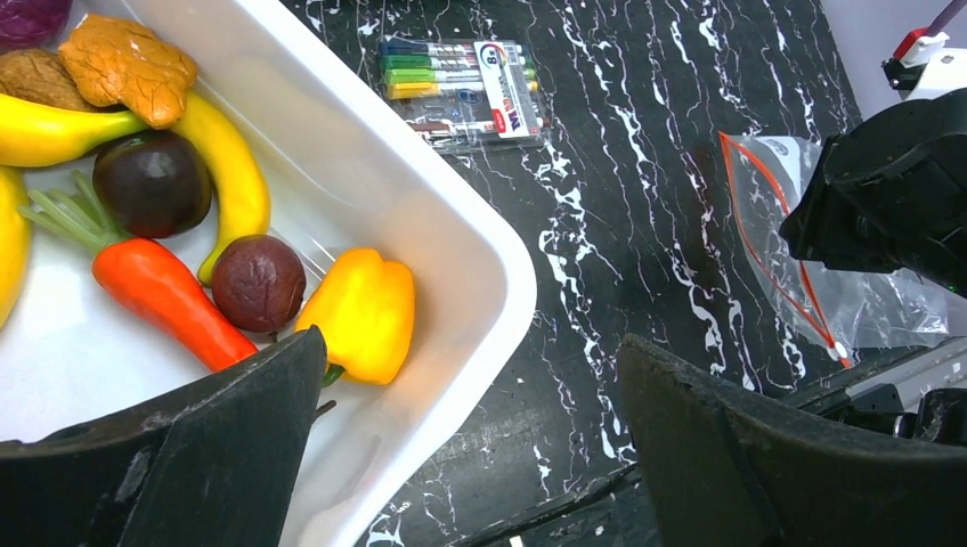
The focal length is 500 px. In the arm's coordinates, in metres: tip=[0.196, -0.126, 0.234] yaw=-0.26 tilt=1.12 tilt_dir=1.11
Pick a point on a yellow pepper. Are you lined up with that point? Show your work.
Yellow pepper: pixel (364, 313)
Where the gripper would land if lowered vertically: (371, 360)
Offset right in the picture ≈ -0.006 m
Offset up in the picture ≈ 0.027 m
Picture right, in the arm's axes = (cos(yaw), sin(yaw)) = (cos(-0.26), sin(-0.26)) = (0.966, -0.257)
Picture up, in the arm's axes = (-sin(yaw), cos(yaw)) = (0.257, 0.966)
Move = offset right × picture right + offset up × picture up = -0.006 × (0.966, -0.257) + 0.027 × (0.257, 0.966) = (0.001, 0.028) m
Goal = tip + move = (0.196, -0.126) + (0.001, 0.028) = (0.197, -0.098) m
Distance to move = √(0.001² + 0.028²) = 0.028 m
Lined up (within 0.02 m)? 0.028 ≥ 0.02, so no
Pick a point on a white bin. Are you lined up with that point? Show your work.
White bin: pixel (456, 217)
Where the gripper would land if lowered vertically: (371, 360)
Offset right in the picture ≈ 0.027 m
Offset up in the picture ≈ 0.070 m
Picture right, in the arm's axes = (cos(yaw), sin(yaw)) = (cos(-0.26), sin(-0.26)) = (0.966, -0.257)
Picture up, in the arm's axes = (-sin(yaw), cos(yaw)) = (0.257, 0.966)
Move = offset right × picture right + offset up × picture up = 0.027 × (0.966, -0.257) + 0.070 × (0.257, 0.966) = (0.044, 0.061) m
Goal = tip + move = (0.196, -0.126) + (0.044, 0.061) = (0.240, -0.065) m
Distance to move = √(0.044² + 0.061²) = 0.075 m
Lined up (within 0.02 m)? 0.075 ≥ 0.02, so no
